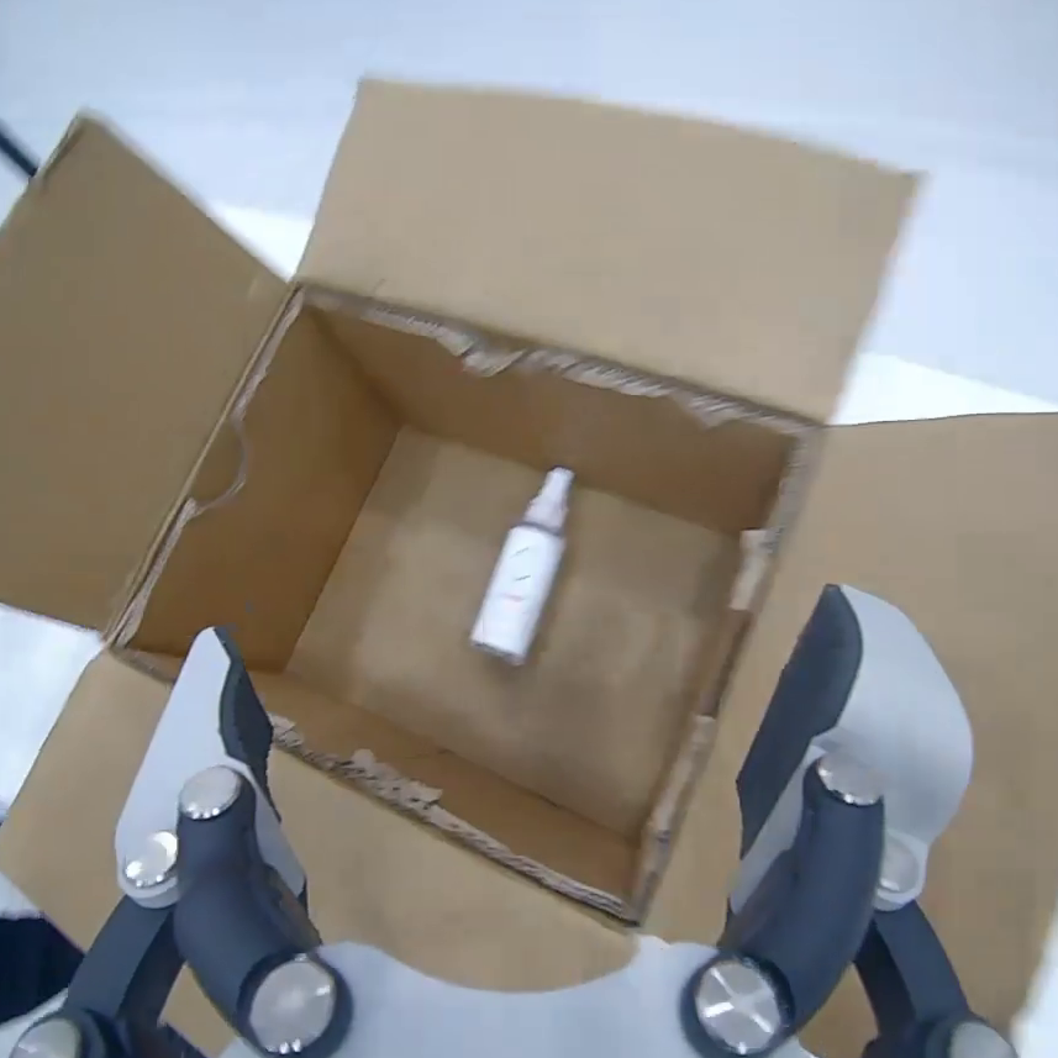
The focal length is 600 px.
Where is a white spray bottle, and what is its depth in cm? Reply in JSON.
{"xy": [524, 569], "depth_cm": 40.6}
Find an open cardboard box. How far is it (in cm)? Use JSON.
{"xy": [575, 204], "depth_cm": 29.7}
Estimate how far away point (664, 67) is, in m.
1.303
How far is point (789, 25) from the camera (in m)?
1.273
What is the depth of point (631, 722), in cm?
40.0
